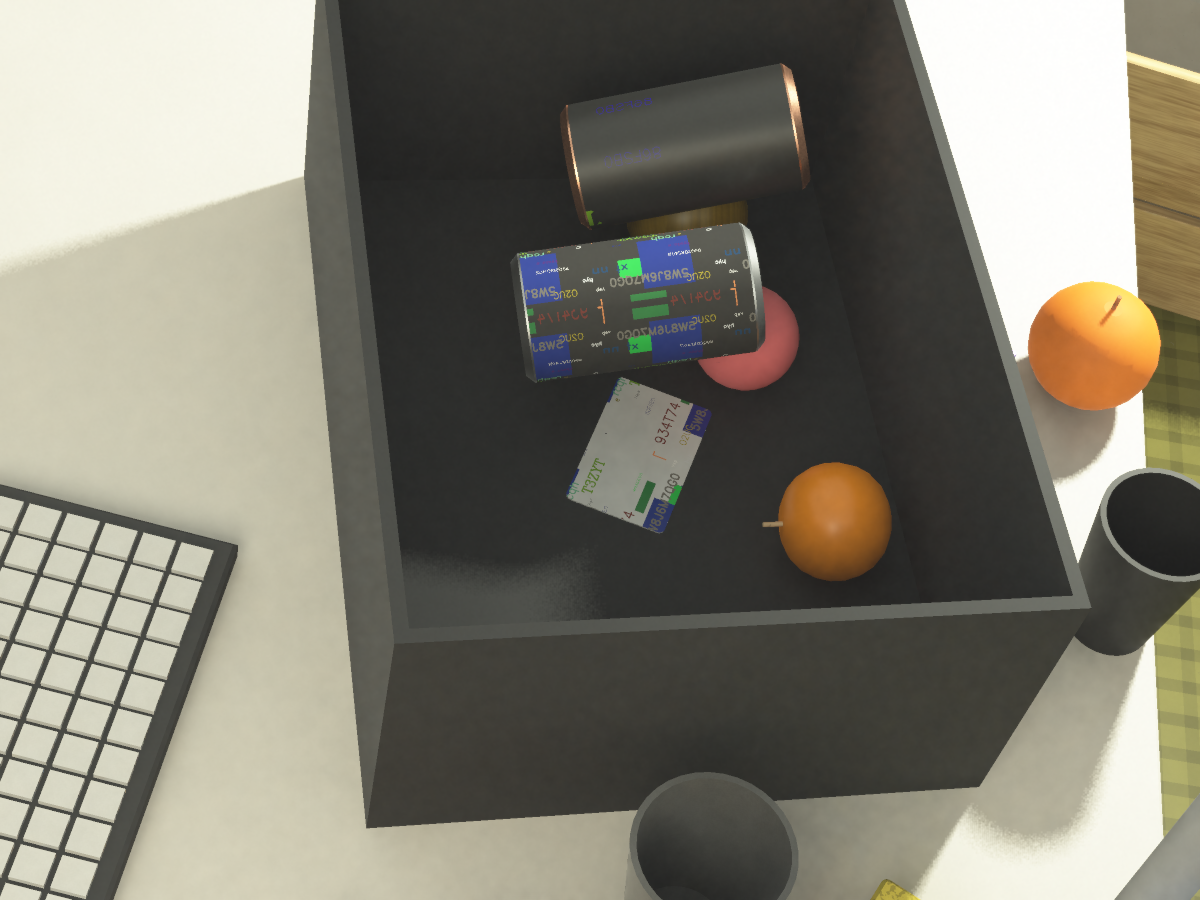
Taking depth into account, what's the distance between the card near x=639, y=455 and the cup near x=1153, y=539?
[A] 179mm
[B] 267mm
B
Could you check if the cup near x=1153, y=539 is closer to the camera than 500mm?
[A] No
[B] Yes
A
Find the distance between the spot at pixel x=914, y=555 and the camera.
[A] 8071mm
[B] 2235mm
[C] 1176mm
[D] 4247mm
C
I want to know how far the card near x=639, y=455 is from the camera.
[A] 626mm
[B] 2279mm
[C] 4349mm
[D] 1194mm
D
